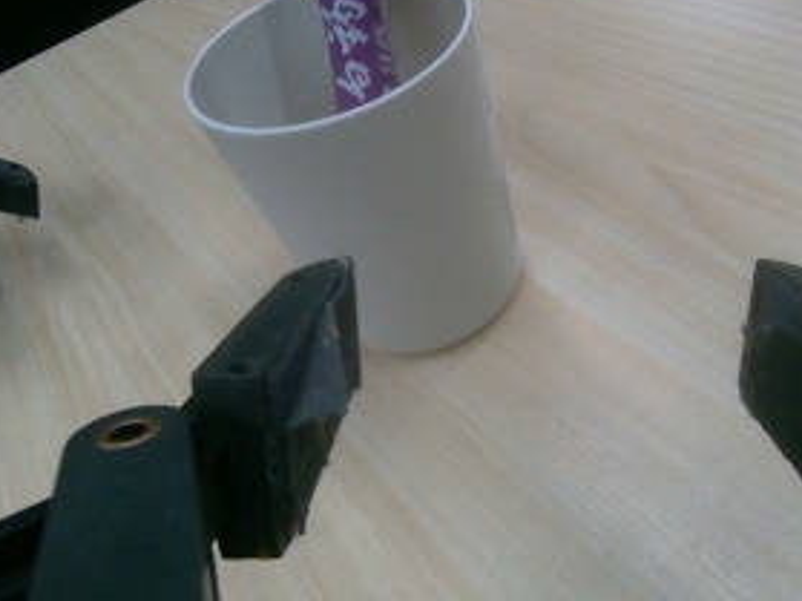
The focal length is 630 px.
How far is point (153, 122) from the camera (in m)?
0.349
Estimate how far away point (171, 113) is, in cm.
35.2
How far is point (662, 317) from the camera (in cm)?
19.8
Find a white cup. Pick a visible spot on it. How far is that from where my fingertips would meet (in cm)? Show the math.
Where the fingertips would meet: at (542, 292), depth ~ 11.2 cm
White cup: at (375, 179), depth ~ 15.0 cm
Forward = object depth - fingertip depth = 15.0 - 11.2 = 3.8 cm
Right of the fingertips ~ -3.7 cm
Down from the fingertips ~ -2.5 cm
Distance = sqrt(forward**2 + right**2 + down**2) = sqrt(3.8**2 + (-3.7)**2 + (-2.5)**2) = 5.9 cm
